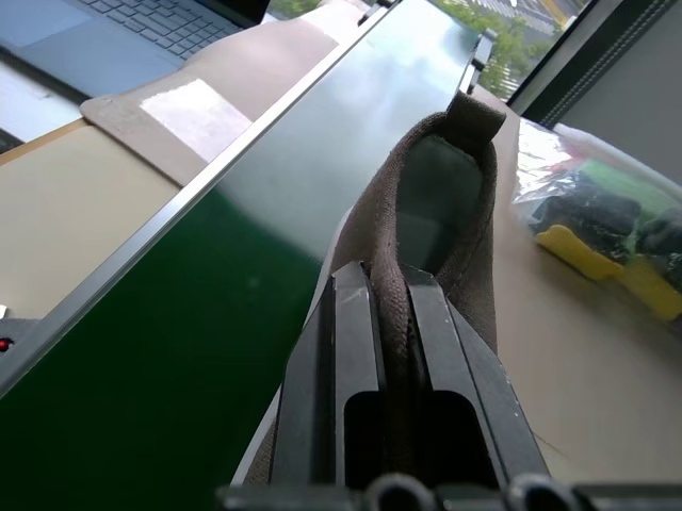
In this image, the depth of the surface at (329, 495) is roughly 2 inches.
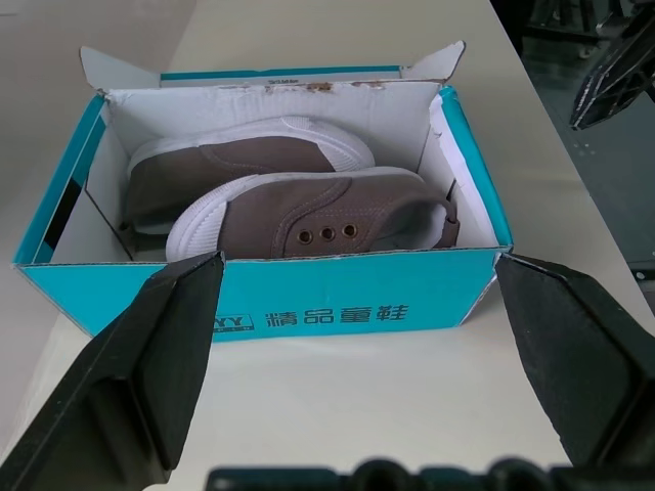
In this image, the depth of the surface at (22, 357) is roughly 9 inches.
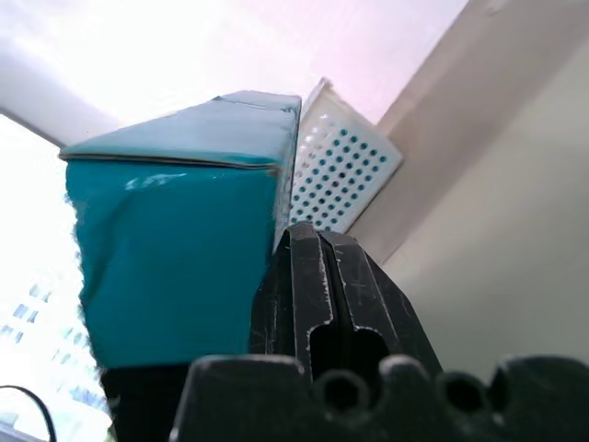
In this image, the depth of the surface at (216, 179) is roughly 3 inches.
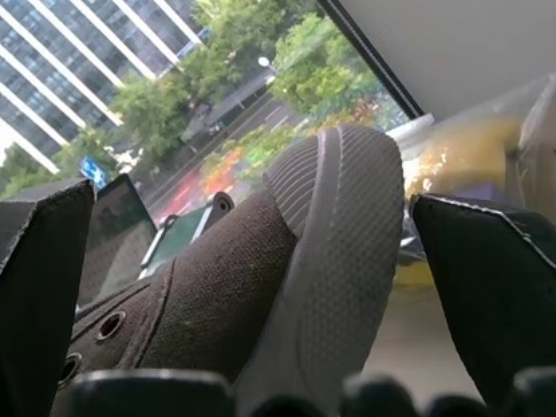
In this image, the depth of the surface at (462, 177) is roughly 16 inches.
